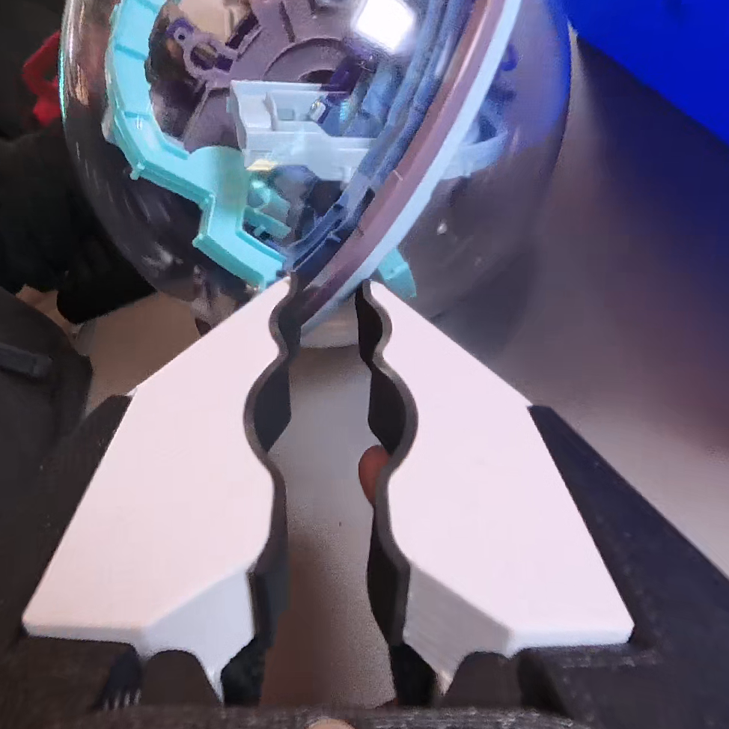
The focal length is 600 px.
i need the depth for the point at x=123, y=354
37.3cm
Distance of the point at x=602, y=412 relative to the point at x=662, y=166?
10.5cm
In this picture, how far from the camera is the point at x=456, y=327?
23.7cm
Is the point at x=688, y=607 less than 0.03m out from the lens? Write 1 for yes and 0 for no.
0
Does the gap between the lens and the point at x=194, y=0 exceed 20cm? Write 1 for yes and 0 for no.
0
